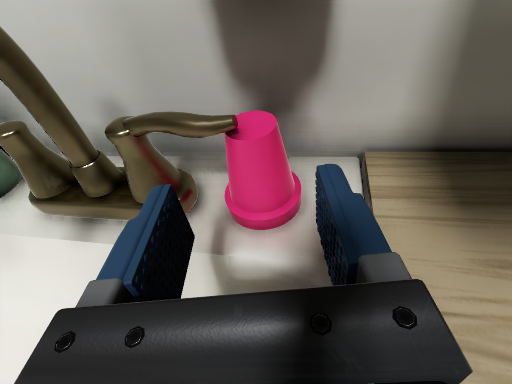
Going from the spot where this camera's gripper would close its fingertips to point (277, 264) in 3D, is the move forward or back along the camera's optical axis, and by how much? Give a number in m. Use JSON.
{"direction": "forward", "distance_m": 0.047}

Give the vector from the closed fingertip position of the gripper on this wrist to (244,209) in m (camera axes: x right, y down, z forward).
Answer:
(-0.005, 0.007, 0.062)

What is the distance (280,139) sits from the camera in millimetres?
170

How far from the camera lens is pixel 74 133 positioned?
0.189 m

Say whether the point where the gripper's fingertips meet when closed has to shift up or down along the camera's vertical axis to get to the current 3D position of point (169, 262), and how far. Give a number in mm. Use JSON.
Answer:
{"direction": "down", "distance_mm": 23}

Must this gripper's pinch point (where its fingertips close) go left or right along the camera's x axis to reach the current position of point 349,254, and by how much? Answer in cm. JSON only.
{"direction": "right", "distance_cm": 3.2}

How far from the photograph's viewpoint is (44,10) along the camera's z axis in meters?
0.195

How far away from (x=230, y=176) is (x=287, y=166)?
41 mm

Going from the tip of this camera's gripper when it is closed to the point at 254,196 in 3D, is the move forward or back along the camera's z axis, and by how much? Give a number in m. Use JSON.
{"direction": "forward", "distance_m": 0.050}

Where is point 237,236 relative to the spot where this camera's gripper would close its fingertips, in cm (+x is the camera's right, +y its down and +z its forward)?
(-1.0, 2.7, 6.5)

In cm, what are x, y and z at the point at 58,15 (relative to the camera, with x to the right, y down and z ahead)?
(-14.8, -13.3, 19.6)

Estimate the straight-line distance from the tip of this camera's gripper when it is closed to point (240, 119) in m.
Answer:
0.069

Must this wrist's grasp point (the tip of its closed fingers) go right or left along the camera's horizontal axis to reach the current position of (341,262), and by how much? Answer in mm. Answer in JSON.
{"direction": "right", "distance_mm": 32}

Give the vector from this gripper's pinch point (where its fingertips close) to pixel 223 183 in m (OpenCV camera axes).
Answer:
(-0.026, -0.014, 0.108)

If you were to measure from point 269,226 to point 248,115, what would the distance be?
0.081 meters

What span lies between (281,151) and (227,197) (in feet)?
0.202

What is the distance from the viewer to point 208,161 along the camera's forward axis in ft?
0.870

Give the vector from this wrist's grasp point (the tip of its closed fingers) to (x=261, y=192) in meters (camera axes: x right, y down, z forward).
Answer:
(0.007, -0.006, 0.048)

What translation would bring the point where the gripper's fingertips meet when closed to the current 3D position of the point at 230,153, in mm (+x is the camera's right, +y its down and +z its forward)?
(-13, -31, 37)

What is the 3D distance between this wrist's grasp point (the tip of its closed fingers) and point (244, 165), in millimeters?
43
